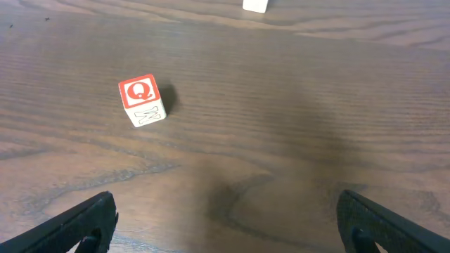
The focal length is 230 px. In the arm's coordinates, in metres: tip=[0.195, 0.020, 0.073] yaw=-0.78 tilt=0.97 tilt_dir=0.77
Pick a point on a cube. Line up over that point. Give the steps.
Cube: at (139, 92)
Going straight down, the gripper lands at: (218, 231)
Error right in the image ≈ -0.069 m
Error up in the image ≈ 0.101 m
Image right, in the arm's axes = (cos(yaw), sin(yaw)) = (cos(-0.78), sin(-0.78)) = (0.711, -0.703)
Image up, in the arm's axes = (-sin(yaw), cos(yaw)) = (0.703, 0.711)
Move = error right × image right + error up × image up = -0.069 × (0.711, -0.703) + 0.101 × (0.703, 0.711) = (0.022, 0.120) m
Goal = tip + move = (0.195, 0.020) + (0.022, 0.120) = (0.217, 0.140) m
Length of the move = √(0.022² + 0.120²) = 0.122 m
Lined up to begin with (within 0.02 m)? 0.122 ≥ 0.02, so no
